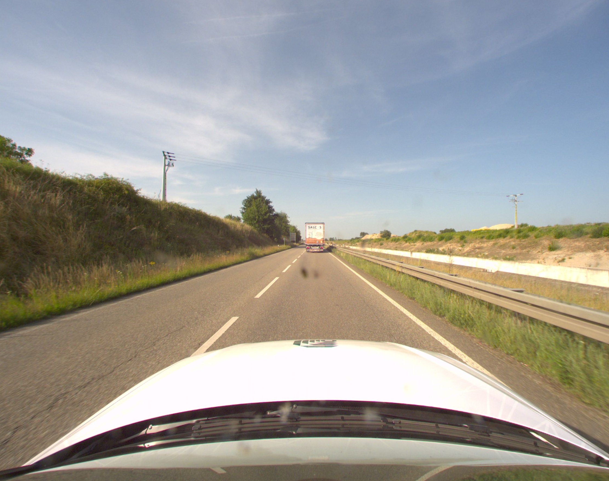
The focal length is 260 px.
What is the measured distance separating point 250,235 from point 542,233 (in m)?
61.6

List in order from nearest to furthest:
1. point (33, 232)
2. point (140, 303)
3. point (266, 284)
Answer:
point (140, 303) < point (266, 284) < point (33, 232)

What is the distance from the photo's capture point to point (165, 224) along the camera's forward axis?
21271 millimetres

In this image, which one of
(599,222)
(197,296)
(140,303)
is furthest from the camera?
(599,222)

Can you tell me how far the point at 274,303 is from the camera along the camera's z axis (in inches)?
262

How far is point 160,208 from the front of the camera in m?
26.2

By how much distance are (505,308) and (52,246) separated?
14.5 m

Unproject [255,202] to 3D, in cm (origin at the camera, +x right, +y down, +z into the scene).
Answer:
(-1209, -935, 6614)

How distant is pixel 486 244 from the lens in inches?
2724

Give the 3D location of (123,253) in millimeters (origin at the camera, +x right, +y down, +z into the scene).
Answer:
(-9704, 680, 14420)

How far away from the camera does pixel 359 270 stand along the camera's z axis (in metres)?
13.9

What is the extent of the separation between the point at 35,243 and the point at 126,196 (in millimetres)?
10264

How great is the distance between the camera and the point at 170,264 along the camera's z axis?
14090 millimetres

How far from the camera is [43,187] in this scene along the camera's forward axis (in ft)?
48.4

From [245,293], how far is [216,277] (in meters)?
4.57

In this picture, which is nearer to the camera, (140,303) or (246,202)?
(140,303)

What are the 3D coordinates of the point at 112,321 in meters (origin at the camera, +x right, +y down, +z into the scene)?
(-3.90, 1.62, 5.50)

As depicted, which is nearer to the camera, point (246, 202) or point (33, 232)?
point (33, 232)

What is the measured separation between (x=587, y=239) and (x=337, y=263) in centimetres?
5416

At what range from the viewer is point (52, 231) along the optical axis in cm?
1190

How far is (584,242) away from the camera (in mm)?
44927

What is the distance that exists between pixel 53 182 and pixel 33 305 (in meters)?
14.4

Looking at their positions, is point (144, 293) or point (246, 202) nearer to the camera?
point (144, 293)
